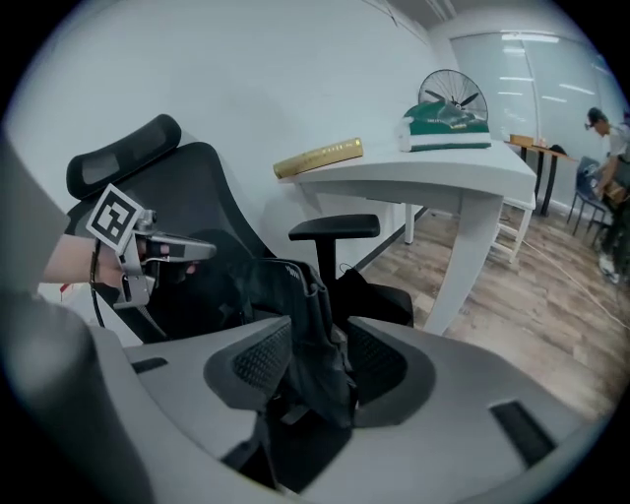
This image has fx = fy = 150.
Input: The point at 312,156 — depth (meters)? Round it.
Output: 0.33
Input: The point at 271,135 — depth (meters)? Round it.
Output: 0.50
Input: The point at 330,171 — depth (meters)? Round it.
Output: 0.26
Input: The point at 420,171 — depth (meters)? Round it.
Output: 0.13
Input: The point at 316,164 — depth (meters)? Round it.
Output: 0.34
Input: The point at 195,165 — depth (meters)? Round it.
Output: 0.36
